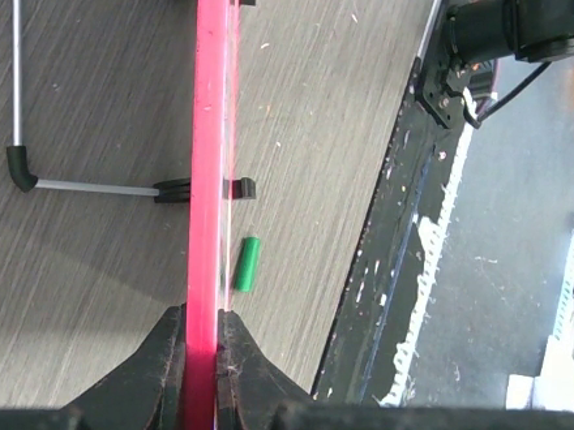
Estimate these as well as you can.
| point [360, 381] observed depth | 21in |
| camera range to point [496, 249] | 29in |
| point [198, 364] distance from viewpoint | 4in |
| point [171, 275] distance from lens | 15in |
| point [496, 249] ↔ point [360, 381] distance | 12in |
| point [208, 271] depth | 5in |
| distance camera to point [288, 57] | 19in |
| point [184, 51] distance from lens | 16in |
